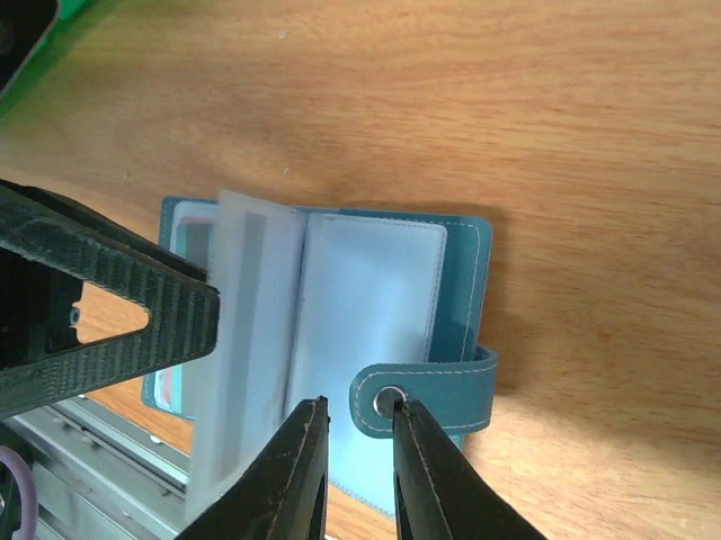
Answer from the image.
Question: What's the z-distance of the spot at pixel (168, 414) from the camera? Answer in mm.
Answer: 218 mm

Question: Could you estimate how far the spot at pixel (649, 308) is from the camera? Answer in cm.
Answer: 13.2 cm

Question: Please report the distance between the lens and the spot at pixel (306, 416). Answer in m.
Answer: 0.081 m

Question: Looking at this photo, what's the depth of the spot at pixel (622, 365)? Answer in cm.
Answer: 13.5 cm

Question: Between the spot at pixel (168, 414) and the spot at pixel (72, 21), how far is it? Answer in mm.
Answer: 238 mm

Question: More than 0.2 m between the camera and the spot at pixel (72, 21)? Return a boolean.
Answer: True

